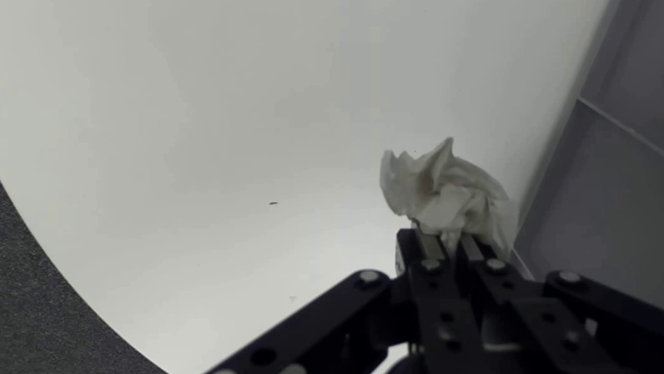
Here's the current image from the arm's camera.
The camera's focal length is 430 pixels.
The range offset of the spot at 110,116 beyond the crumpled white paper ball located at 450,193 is 19.5cm.
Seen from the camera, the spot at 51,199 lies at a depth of 38.4cm.
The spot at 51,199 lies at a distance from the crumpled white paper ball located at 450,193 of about 36.7cm.
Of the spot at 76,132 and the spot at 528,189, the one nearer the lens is the spot at 76,132.
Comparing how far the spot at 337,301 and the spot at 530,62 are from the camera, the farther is the spot at 530,62.
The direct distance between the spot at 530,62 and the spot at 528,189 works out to 12.8cm.
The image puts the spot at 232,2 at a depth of 30.9cm.
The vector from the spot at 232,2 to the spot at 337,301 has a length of 26.4cm.
